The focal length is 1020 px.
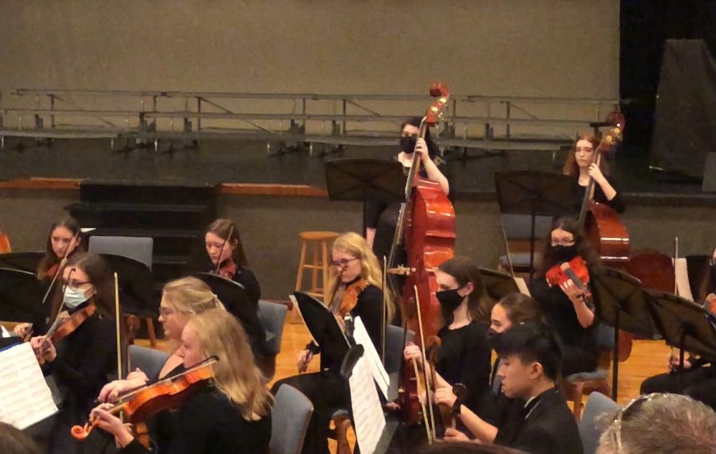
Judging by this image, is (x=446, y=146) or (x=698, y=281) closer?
(x=698, y=281)

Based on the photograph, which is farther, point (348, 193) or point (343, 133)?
point (343, 133)

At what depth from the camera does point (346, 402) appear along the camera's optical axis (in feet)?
15.2

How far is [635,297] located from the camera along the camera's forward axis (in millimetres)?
4586

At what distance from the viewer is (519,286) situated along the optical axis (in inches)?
196

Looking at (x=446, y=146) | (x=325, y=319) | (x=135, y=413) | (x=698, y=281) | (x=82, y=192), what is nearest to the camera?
(x=135, y=413)

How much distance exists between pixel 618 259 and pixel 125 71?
7.01 meters

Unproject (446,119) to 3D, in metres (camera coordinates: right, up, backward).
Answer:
(0.86, 1.04, -9.86)

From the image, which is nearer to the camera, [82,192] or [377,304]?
[377,304]

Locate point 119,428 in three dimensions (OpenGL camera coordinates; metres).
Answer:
(-0.79, -0.66, -3.36)

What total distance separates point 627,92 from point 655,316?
6.70 metres

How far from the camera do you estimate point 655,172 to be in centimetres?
850

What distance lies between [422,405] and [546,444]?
0.56 meters

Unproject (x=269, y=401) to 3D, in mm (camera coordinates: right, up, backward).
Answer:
(-324, -639, -3715)

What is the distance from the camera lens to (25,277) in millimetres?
4746

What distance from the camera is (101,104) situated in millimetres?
11633

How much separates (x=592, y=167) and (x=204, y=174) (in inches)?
143

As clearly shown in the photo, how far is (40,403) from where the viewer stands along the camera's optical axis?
3.74 metres

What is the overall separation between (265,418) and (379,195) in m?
2.78

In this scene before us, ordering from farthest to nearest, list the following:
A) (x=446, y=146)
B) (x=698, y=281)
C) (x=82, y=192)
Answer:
(x=446, y=146) → (x=82, y=192) → (x=698, y=281)

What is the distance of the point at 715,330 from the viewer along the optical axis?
419 centimetres

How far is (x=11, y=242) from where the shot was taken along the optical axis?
8.12 metres

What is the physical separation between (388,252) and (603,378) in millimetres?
1539
